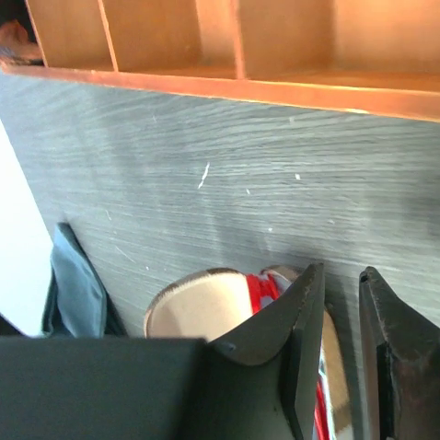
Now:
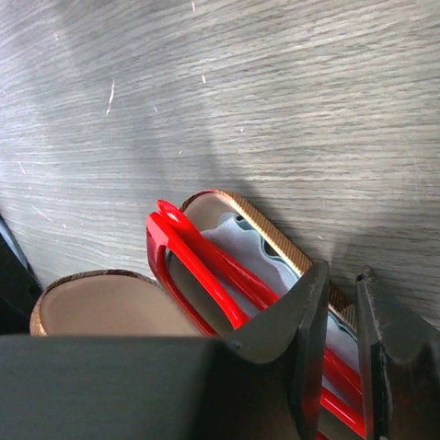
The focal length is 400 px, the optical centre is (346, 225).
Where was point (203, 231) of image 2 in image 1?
hidden
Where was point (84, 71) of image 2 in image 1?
[179, 150]
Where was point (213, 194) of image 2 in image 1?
hidden
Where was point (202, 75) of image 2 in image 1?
[296, 173]
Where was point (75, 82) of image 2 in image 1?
[169, 157]
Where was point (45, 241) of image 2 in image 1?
[126, 277]
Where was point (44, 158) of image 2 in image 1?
[132, 211]
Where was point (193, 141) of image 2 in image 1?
[284, 222]
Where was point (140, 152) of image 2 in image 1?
[230, 222]
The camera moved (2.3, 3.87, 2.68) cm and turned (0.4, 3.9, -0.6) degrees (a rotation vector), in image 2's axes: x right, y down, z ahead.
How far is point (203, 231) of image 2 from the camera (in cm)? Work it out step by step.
Same point in image 1: hidden, so can't triangulate
Estimated depth ~ 17.4 cm
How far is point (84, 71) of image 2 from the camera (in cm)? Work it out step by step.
Same point in image 1: (179, 150)
Lens distortion: too large to triangulate
Estimated depth ~ 22.0 cm
